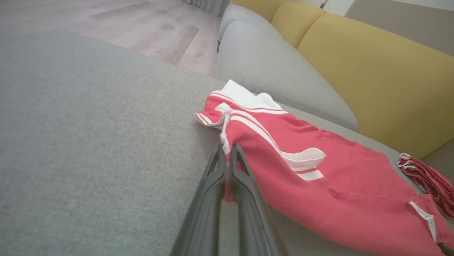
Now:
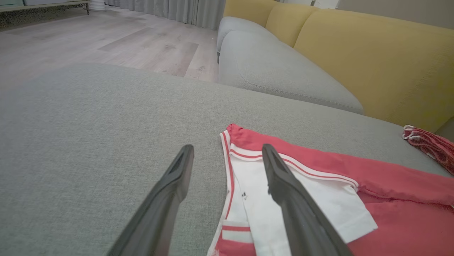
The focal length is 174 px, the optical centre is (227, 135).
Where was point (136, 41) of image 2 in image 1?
[132, 14]
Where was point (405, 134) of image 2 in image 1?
[400, 162]
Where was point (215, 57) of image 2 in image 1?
[215, 45]
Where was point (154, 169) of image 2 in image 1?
[115, 189]
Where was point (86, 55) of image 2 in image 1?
[74, 21]
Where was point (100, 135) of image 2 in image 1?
[52, 133]
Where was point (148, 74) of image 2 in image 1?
[134, 57]
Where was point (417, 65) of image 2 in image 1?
[419, 89]
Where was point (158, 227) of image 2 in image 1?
on the gripper
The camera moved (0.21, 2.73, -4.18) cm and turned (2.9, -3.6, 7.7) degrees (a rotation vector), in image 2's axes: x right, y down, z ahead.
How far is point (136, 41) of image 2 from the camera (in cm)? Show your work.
Match in image 1: (132, 14)
Lens distortion: small
Corrected for the turn = (132, 14) rotated by (-2.9, 3.6, -7.7) degrees = (135, 42)
Disparity in x = 135 - 136 = -1 px, too small to triangulate
Estimated depth ≈ 170.0 cm
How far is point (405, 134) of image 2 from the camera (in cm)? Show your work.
Match in image 1: (400, 162)
Lens distortion: too large to triangulate
Estimated depth ≈ 40.7 cm
